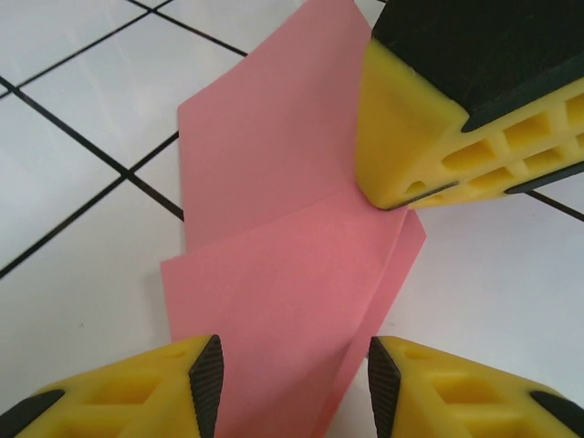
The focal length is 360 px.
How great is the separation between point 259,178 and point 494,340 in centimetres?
10.9

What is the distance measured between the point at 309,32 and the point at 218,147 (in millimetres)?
105

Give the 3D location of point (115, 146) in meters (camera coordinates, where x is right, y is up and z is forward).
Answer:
(-0.085, 0.036, 0.174)

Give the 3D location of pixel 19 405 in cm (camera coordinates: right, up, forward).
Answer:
(-4.6, -3.1, 6.0)

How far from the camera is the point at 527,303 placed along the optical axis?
0.13 m

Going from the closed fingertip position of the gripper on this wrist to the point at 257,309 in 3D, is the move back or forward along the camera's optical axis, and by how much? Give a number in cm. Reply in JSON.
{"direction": "forward", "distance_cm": 3.0}

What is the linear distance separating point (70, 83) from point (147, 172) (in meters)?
0.09

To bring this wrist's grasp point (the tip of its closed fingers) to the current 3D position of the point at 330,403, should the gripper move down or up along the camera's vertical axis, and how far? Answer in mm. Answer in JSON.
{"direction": "down", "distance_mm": 23}

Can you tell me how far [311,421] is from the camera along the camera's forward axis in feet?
0.36

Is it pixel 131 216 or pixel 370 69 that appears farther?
pixel 131 216

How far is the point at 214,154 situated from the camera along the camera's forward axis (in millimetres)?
169

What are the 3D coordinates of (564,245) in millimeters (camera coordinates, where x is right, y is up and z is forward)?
(109, -9, 142)

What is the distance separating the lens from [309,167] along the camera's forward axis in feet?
0.53

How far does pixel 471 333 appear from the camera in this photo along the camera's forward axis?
0.12 m

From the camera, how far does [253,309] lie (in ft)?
0.41

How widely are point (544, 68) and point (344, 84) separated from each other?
0.14 m

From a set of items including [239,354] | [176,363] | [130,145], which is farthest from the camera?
[130,145]

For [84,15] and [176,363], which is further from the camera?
[84,15]

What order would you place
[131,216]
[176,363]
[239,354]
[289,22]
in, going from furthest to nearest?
1. [289,22]
2. [131,216]
3. [239,354]
4. [176,363]

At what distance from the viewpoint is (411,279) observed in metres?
0.14

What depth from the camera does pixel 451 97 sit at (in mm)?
69

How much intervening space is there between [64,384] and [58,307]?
0.08m

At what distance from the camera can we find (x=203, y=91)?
19.4 centimetres

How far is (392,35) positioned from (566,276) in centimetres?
11.6

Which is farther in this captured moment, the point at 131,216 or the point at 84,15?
the point at 84,15

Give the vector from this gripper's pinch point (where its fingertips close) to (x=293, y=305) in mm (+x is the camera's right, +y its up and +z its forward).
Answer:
(0, 6, 29)

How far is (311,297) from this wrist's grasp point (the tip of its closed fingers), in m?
0.03
